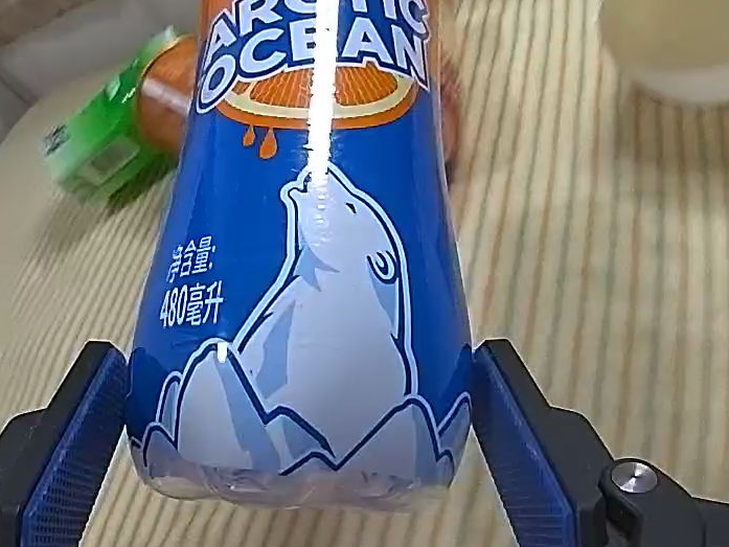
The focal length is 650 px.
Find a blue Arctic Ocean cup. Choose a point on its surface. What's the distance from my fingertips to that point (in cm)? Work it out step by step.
Where the fingertips would meet: pixel (305, 361), depth ≈ 12.9 cm
Blue Arctic Ocean cup: pixel (301, 364), depth ≈ 9.4 cm
Forward = object depth - fingertip depth = 9.4 - 12.9 = -3.5 cm
Right of the fingertips ≈ -0.1 cm
Down from the fingertips ≈ -1.0 cm
Straight-line distance = √(forward² + right² + down²) = √((-3.5)² + (-0.1)² + (-1.0)²) = 3.6 cm
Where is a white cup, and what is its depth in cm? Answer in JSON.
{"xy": [685, 19], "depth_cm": 19.8}
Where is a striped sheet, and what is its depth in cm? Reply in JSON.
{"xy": [703, 317], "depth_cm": 17.8}
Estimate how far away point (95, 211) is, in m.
0.415
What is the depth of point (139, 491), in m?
0.254
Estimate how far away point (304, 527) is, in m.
0.208
